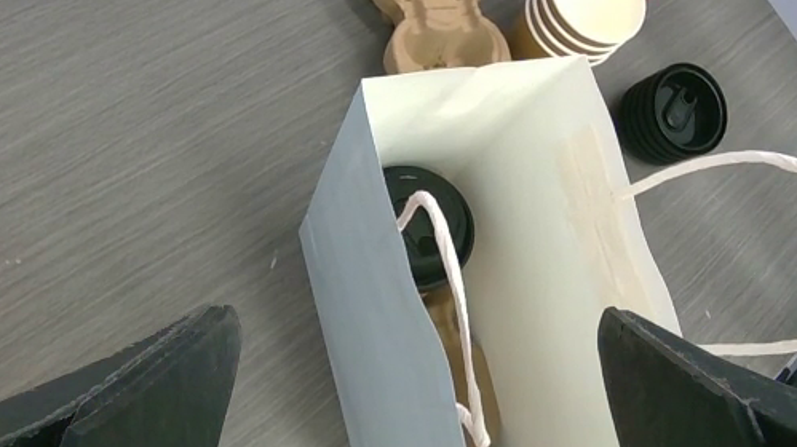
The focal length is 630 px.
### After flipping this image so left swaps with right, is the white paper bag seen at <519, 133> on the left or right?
left

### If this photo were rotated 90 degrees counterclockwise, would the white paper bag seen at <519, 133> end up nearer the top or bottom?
top

